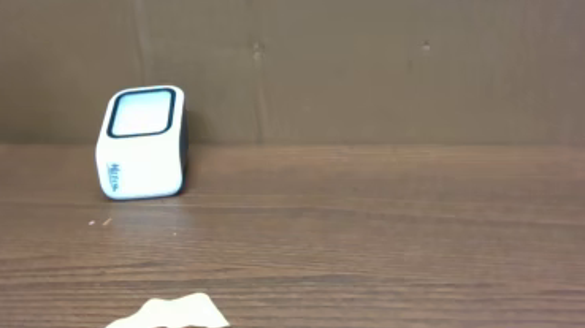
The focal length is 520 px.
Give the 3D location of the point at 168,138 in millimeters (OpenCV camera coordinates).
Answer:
(-129, -26, 525)

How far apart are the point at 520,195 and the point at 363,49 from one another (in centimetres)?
22.2

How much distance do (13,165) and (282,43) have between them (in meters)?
0.39

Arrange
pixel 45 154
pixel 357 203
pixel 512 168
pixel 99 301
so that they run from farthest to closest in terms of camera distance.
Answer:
pixel 45 154 → pixel 512 168 → pixel 357 203 → pixel 99 301

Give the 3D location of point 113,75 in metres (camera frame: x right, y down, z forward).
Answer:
(-0.233, -0.116, 0.651)

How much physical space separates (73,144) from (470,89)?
51.8 centimetres

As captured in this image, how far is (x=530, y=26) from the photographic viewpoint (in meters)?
0.54

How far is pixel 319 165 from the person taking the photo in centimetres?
58.8

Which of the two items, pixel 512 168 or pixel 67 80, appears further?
pixel 67 80

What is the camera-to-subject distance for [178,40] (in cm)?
61.4

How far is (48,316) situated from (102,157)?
0.614 ft

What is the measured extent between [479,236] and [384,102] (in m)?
0.21

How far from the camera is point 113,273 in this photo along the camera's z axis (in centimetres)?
42.3

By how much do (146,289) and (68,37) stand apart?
394 millimetres

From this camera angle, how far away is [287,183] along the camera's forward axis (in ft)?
1.81

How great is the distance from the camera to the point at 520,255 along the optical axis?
416mm

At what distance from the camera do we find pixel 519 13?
539mm

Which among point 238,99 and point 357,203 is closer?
point 357,203

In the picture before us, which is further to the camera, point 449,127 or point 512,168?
point 449,127

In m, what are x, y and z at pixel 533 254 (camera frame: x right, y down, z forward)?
(0.187, 0.071, 0.418)

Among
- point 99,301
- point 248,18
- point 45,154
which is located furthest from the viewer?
point 45,154

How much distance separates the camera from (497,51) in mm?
559

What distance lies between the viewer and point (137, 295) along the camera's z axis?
39.6 centimetres
